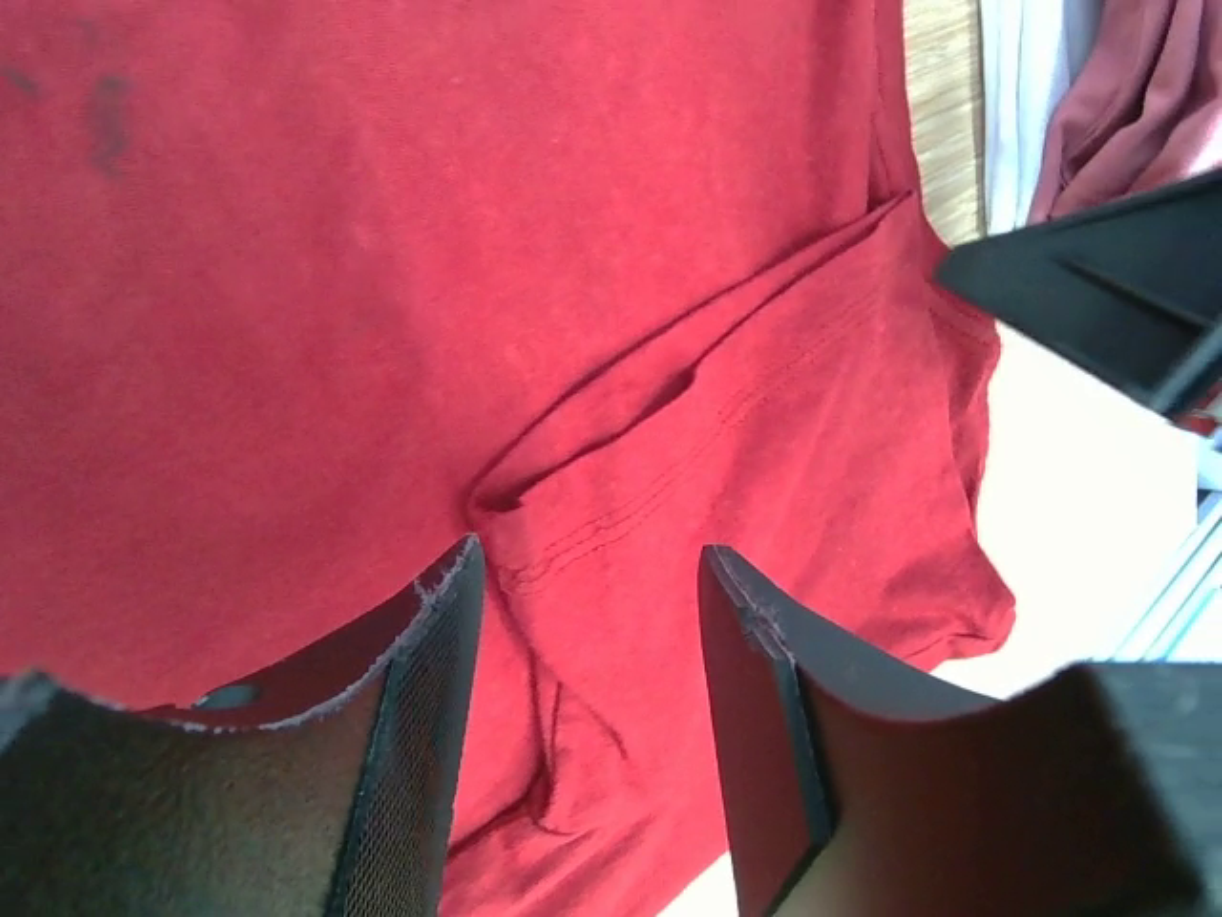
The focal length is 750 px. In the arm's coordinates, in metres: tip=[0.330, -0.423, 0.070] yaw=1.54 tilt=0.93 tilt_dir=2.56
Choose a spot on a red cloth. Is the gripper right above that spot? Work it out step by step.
Red cloth: pixel (371, 281)
Spot straight below the gripper: (495, 518)
Gap right in the image: about -0.027 m
Gap up in the image: about 0.055 m
Image right, in the arm's axes = (cos(yaw), sin(yaw)) = (cos(1.54), sin(1.54)) = (0.031, 1.000)
Image up, in the arm's axes = (-sin(yaw), cos(yaw)) = (-1.000, 0.031)
Move = gap right * image right + gap up * image up = -0.027 * (0.031, 1.000) + 0.055 * (-1.000, 0.031) = (-0.056, -0.025) m
New position = tip + move = (0.330, -0.423) + (-0.056, -0.025) = (0.274, -0.448) m
Length of the move = sqrt((-0.056)^2 + (-0.025)^2) = 0.061 m
Lined up (within 0.02 m)? 0.061 >= 0.02, so no
